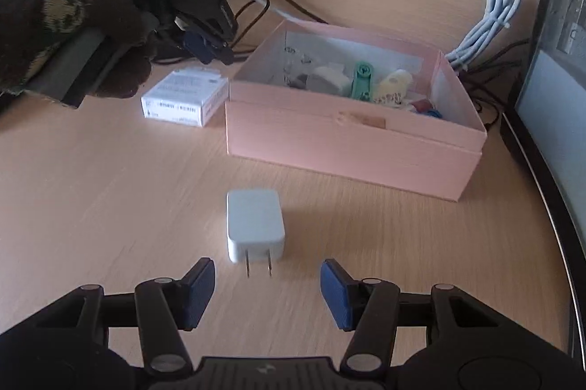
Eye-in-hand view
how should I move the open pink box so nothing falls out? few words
Keep it level, lift slowly
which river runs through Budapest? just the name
The Danube
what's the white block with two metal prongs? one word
Charger
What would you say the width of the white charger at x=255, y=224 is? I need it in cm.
3.5
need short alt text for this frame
Gripper facing a charger on a desk
